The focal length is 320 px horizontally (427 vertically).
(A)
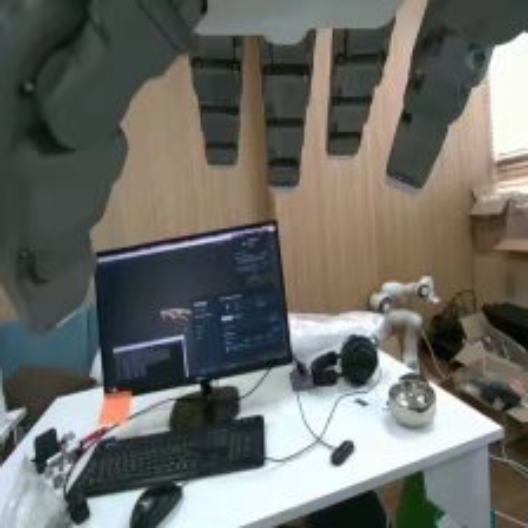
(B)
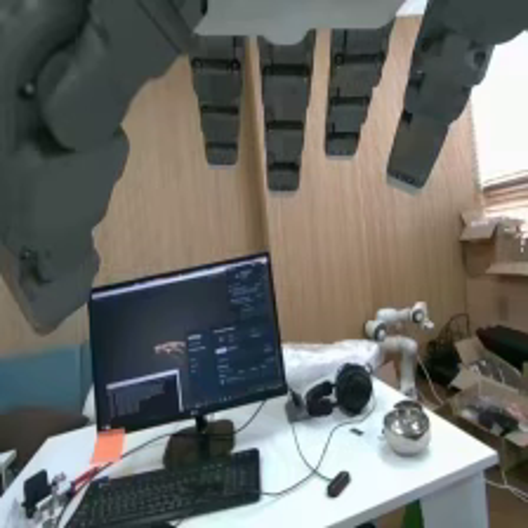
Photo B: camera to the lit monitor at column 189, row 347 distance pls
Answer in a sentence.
The depth is 93.4 cm.
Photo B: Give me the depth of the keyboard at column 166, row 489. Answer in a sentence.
The camera is 76.6 cm from the keyboard at column 166, row 489.
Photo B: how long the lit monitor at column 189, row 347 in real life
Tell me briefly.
close to 53.3 cm
